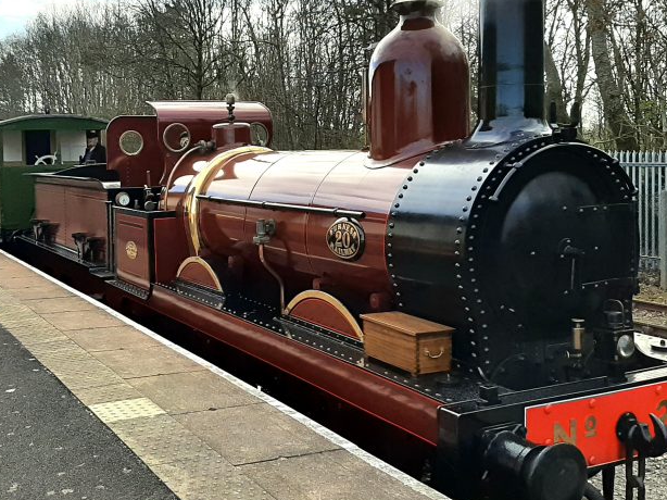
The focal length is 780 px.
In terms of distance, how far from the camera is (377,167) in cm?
430

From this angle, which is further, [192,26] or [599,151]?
[192,26]

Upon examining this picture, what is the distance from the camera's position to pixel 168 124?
23.0 ft

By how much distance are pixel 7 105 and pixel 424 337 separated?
188 feet

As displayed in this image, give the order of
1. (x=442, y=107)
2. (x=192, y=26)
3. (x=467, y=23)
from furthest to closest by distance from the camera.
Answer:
1. (x=192, y=26)
2. (x=467, y=23)
3. (x=442, y=107)

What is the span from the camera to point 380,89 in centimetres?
433

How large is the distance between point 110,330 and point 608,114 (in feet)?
32.3

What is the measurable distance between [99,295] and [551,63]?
25.4ft

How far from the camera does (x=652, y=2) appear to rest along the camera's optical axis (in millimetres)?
14948

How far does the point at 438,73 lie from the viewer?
4.22 meters

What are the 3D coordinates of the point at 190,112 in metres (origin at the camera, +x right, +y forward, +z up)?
(-1.32, 7.10, 1.27)

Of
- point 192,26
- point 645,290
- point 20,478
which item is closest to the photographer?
point 20,478

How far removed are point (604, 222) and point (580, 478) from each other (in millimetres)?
1260

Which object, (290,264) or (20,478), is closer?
(20,478)

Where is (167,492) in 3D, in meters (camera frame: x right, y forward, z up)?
(-0.69, 3.27, -1.00)

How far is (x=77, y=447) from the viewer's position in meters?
3.76

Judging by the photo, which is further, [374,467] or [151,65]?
[151,65]

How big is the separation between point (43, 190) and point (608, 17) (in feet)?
28.3

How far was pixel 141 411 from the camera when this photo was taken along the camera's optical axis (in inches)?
167

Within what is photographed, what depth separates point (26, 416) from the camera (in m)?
4.18

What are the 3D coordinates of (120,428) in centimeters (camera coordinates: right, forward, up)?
(-109, 397, -91)

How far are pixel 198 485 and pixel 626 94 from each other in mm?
12675

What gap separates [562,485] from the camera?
3.10 meters
